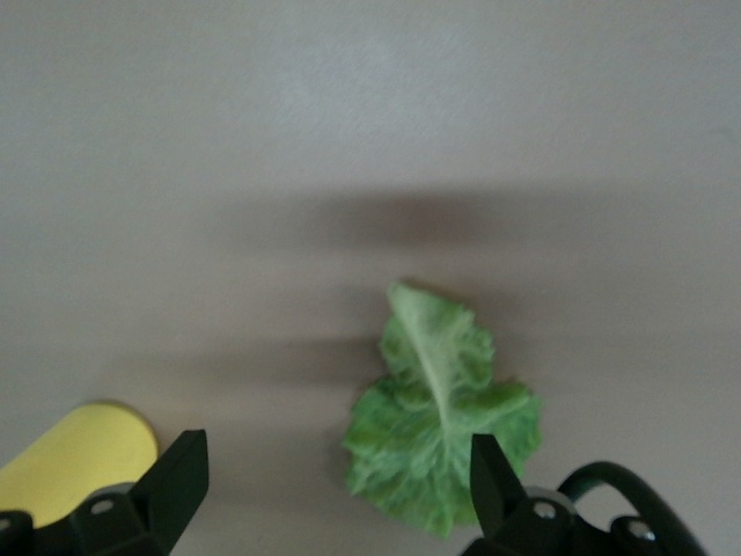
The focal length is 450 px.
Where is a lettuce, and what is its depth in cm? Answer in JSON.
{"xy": [415, 419], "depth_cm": 25.9}
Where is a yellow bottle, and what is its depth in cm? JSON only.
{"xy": [101, 446], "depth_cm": 25.1}
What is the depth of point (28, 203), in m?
0.247
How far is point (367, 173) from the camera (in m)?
0.231
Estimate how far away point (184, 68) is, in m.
0.222
